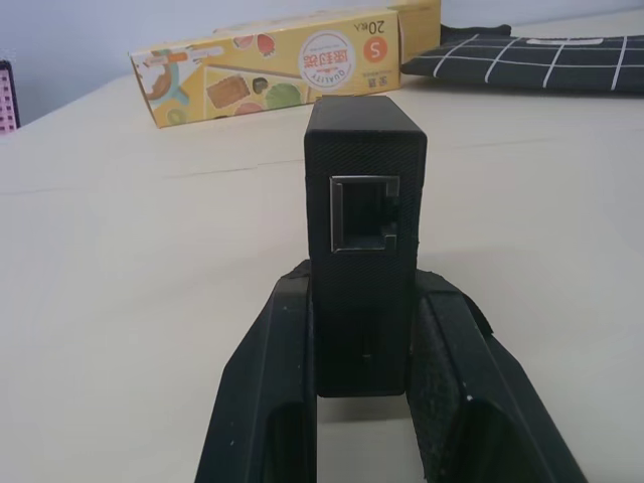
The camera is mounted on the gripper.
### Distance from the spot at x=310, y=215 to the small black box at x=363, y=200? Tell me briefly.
Close to 1.0 cm.

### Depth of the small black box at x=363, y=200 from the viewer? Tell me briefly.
It's about 7.2 cm away.

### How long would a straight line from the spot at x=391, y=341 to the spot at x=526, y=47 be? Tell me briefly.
Looks like 32.1 cm.

